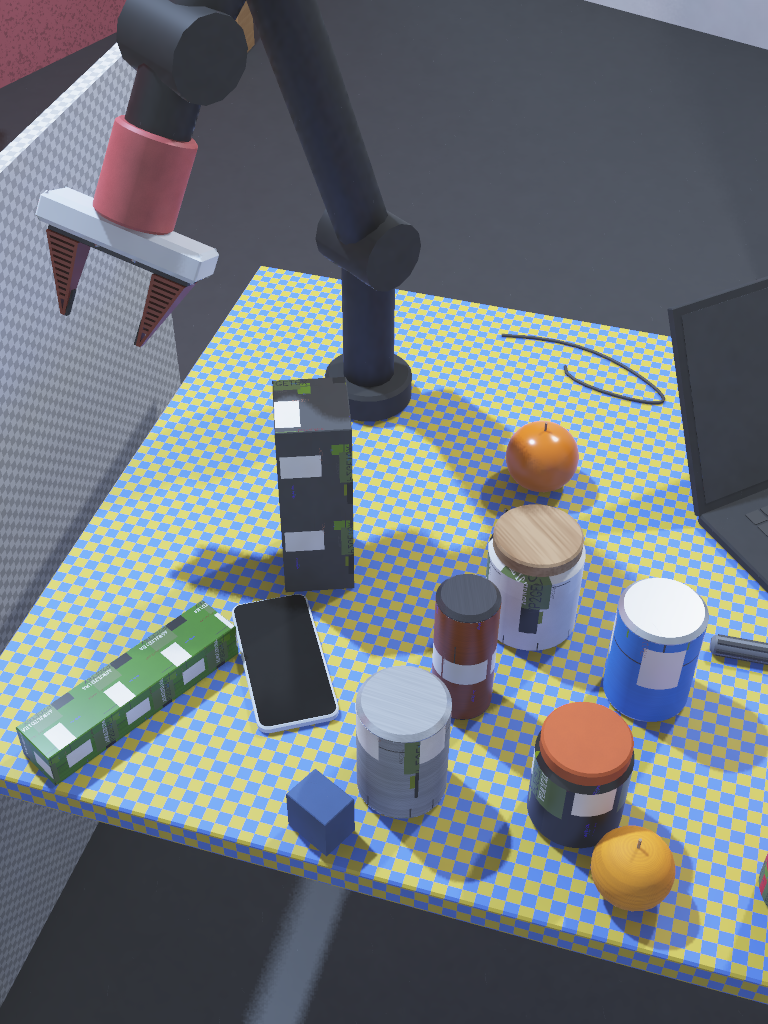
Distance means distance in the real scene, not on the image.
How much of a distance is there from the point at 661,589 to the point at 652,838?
0.696 feet

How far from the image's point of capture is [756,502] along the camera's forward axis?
128.8 cm

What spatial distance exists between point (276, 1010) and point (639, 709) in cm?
81.2

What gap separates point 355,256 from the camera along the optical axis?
4.124ft

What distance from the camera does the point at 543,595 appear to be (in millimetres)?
1104

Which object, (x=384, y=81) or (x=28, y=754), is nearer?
(x=28, y=754)

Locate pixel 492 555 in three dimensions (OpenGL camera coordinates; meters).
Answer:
(0.095, -0.038, -1.118)

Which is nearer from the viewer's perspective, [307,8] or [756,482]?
[307,8]

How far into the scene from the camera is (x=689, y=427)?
1.25m

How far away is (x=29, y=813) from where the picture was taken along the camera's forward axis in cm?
161.4

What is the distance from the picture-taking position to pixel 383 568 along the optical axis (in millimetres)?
1236

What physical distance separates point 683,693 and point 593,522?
24.7 centimetres

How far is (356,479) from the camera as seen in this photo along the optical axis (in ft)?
4.36

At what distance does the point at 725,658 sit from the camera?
1.16m

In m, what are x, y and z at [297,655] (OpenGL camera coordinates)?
(-0.077, -0.128, -1.146)

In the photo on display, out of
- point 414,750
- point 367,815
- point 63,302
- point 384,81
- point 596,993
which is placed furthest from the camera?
point 384,81

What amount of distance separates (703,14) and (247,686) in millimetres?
3303
